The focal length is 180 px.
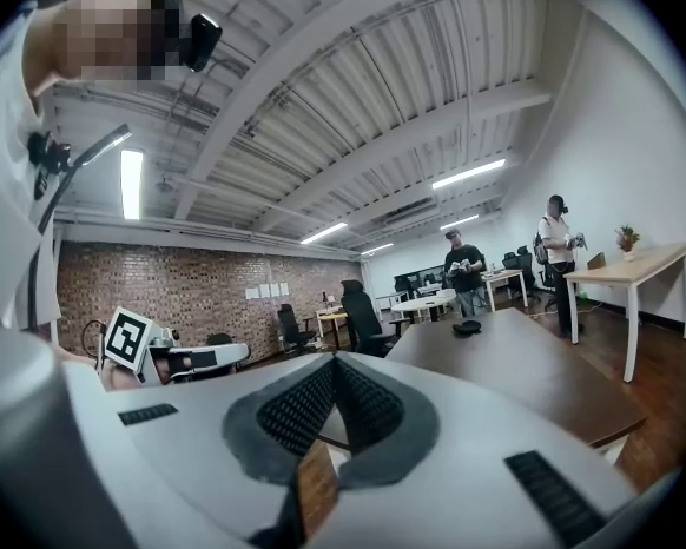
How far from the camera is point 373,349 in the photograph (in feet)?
5.18

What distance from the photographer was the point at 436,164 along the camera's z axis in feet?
9.02

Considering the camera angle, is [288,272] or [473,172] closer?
[473,172]

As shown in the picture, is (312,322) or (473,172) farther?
(312,322)

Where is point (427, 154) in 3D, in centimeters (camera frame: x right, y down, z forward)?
(142.7, -196.7, 247.5)

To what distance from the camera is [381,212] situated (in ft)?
12.50

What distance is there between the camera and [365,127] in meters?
1.83

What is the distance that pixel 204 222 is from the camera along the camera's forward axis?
3.00 m

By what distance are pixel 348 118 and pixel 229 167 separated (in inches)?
66.95

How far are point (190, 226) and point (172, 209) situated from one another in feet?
1.54

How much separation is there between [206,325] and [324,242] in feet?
12.40

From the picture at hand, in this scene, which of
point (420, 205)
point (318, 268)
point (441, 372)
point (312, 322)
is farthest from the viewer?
point (318, 268)

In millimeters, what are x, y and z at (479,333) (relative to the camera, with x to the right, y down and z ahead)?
(746, 330, 832)

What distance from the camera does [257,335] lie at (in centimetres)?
341.8

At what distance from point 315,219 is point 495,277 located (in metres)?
3.85

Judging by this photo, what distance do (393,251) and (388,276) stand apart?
0.89 m

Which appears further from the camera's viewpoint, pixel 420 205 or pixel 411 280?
pixel 411 280

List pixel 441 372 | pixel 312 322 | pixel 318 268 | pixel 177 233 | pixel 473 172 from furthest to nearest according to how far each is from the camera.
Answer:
pixel 318 268, pixel 312 322, pixel 177 233, pixel 473 172, pixel 441 372

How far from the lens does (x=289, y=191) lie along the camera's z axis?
286.6cm

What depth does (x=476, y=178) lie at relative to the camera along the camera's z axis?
3.27 m

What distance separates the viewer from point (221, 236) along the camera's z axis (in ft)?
9.92

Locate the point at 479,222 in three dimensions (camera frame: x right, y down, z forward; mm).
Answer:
(4158, -1544, 4598)

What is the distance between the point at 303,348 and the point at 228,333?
1648 millimetres
